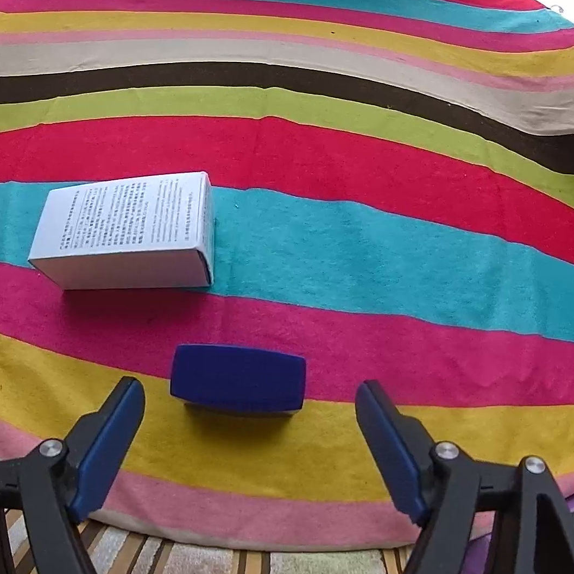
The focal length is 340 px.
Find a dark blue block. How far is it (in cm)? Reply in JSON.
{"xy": [232, 378], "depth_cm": 11.6}
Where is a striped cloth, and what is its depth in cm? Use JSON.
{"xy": [440, 175], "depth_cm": 19.2}
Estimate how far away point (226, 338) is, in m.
0.15
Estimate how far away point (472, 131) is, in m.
0.22
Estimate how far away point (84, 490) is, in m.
0.06
